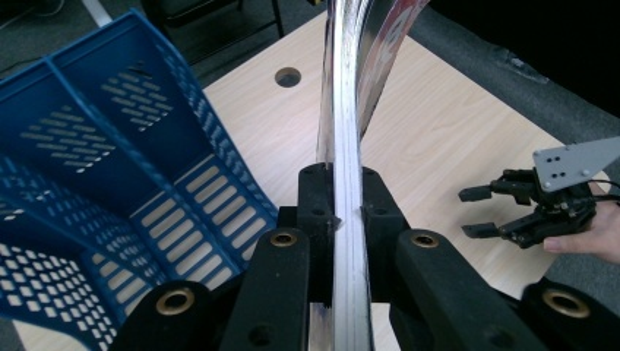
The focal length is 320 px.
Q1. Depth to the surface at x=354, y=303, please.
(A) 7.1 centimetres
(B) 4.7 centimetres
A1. A

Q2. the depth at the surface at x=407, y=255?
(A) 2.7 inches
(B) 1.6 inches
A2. A

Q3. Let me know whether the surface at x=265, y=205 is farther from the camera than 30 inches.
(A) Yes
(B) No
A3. B

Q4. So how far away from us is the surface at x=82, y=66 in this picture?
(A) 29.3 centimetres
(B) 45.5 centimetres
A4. A

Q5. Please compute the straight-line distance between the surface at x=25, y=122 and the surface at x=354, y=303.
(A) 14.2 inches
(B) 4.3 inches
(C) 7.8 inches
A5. A

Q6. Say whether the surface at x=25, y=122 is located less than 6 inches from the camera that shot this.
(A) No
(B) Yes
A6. A

